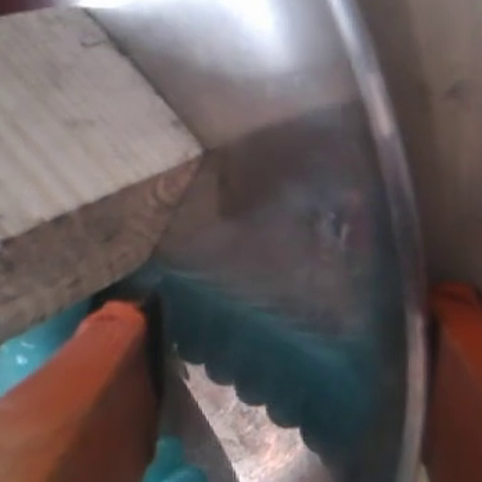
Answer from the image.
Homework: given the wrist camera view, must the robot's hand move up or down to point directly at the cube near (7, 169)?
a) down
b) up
b

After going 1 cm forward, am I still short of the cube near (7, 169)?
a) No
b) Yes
b

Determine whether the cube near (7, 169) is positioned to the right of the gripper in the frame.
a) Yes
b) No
b

